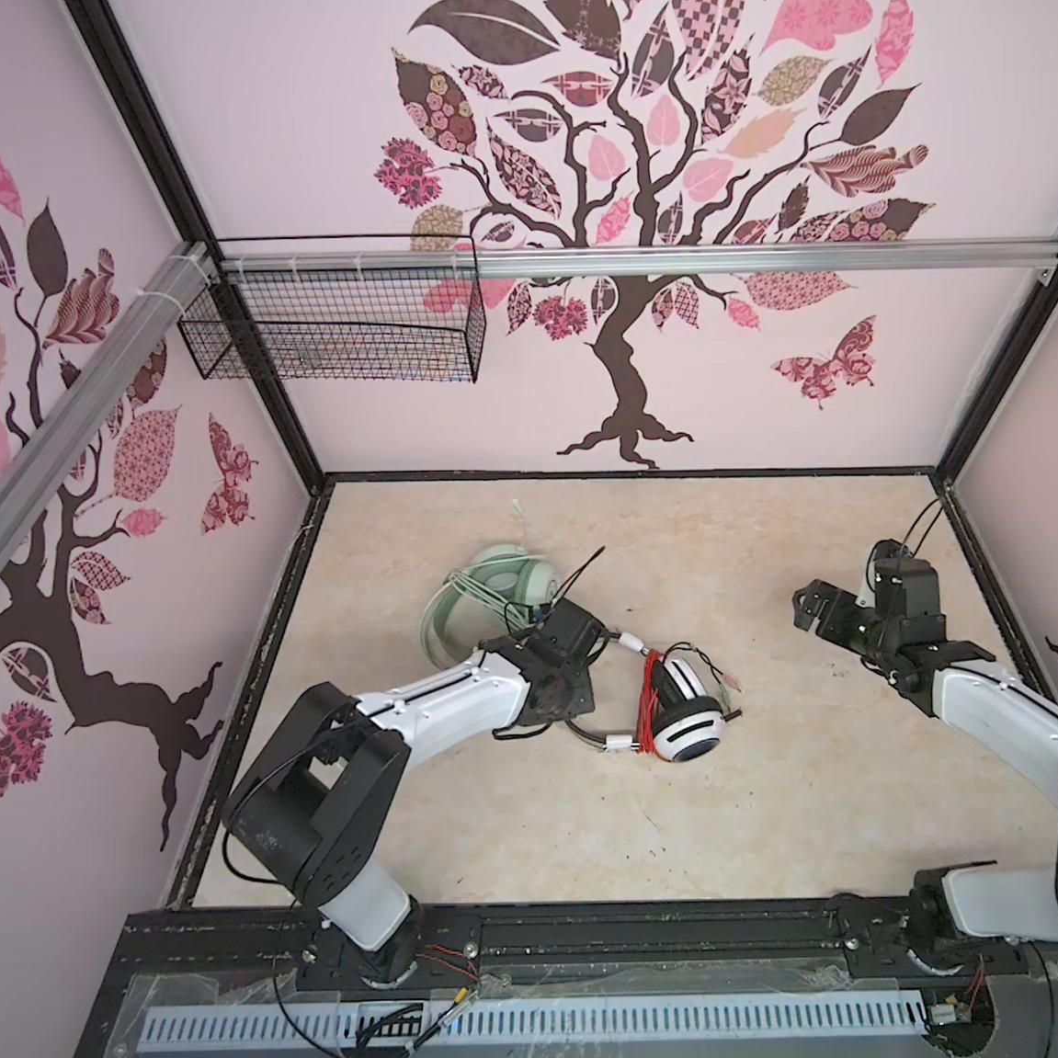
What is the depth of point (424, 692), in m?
0.542
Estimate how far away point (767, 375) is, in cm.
113.8
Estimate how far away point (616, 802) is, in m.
0.865
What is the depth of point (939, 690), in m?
0.628
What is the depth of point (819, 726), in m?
0.931
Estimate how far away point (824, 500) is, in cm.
119.9
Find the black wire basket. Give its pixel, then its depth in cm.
(402, 324), 80.6 cm
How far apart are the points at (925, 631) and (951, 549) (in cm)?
49.8
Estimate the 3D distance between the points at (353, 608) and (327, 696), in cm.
60.5
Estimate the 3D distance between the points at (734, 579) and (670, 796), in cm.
36.7
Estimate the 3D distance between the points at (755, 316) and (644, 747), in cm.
67.3
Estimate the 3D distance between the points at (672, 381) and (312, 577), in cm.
68.7
